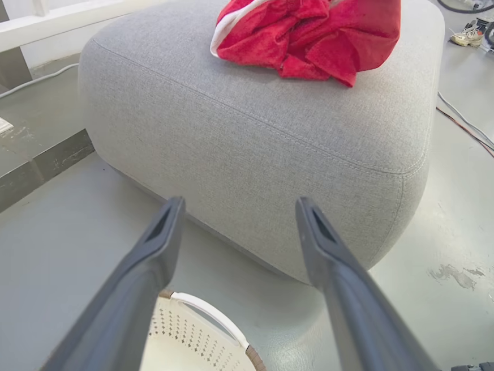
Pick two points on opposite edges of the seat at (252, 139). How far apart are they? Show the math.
Actual size ≈ 52.1 cm
Opposite edges: (91, 139), (430, 139)
Size in pixels = 430 - 91 = 339 px
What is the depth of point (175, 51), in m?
0.37
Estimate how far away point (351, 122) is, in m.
0.31
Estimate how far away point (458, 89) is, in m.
1.34
